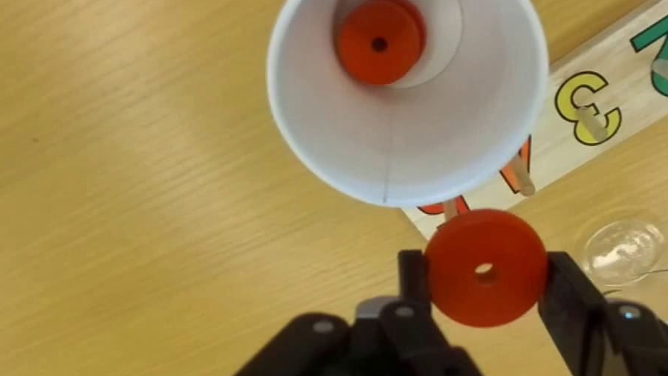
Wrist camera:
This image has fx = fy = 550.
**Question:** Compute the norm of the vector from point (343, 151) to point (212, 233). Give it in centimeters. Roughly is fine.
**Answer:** around 16 cm

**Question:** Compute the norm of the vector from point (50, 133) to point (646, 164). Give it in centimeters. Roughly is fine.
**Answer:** around 33 cm

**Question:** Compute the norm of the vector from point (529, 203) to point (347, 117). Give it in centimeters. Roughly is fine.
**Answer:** around 14 cm

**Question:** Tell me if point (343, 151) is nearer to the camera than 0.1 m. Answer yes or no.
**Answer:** no

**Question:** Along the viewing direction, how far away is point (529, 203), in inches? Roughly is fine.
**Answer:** around 12 in

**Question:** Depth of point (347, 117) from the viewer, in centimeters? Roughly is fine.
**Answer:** around 23 cm

